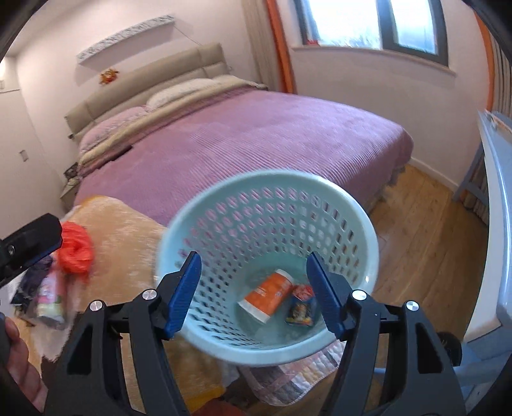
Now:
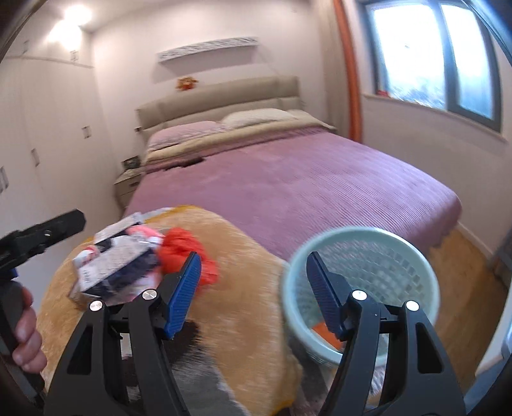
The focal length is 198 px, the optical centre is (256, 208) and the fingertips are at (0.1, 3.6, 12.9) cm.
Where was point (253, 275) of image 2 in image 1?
[125, 254]
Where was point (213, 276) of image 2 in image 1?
[86, 262]
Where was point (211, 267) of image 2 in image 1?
[84, 253]
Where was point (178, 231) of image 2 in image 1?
[64, 225]
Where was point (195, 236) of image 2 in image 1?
[86, 226]
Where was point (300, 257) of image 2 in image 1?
[187, 220]
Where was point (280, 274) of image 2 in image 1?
[156, 246]
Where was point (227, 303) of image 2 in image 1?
[104, 289]
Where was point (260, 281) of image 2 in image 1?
[131, 259]
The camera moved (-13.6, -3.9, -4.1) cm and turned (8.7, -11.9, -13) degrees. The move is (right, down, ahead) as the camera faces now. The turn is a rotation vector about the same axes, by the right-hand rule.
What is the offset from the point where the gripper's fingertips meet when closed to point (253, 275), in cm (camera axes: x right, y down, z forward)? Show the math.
Match in image 1: (125, 254)
Lens distortion: too large to triangulate
Estimated depth ≈ 28.2 cm
Right of the camera ≈ -0.4 cm
Down from the camera ≈ 10.0 cm
Offset = (right, down, depth) − fingertips = (-0.4, 10.0, 28.2) − (0.1, 3.6, 12.9) = (-0.5, 6.4, 15.3) cm
Would closing now pinch that exact spot? no
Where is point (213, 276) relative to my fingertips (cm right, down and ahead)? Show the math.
Match in image 1: (86, 262)
Lens distortion: too large to triangulate
Estimated depth ≈ 24.8 cm
Right of the camera ≈ -5.7 cm
Down from the camera ≈ 9.0 cm
Offset = (right, down, depth) − fingertips = (-5.7, 9.0, 24.8) − (0.1, 3.6, 12.9) = (-5.8, 5.4, 11.9) cm
Would closing now pinch that exact spot? no
